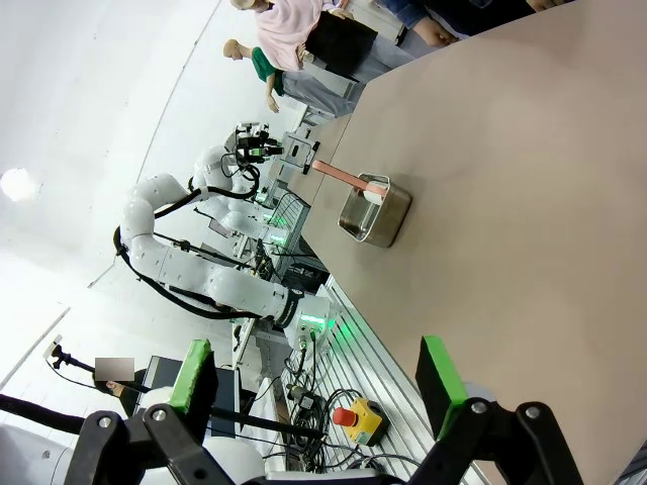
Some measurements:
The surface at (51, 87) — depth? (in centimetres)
It's 309.1 cm away.
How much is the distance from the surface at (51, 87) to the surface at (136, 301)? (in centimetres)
Best guess: 275.5 cm.
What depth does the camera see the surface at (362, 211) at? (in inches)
Somewhere near 31.0 in.
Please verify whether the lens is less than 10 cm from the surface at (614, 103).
no
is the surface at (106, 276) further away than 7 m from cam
no
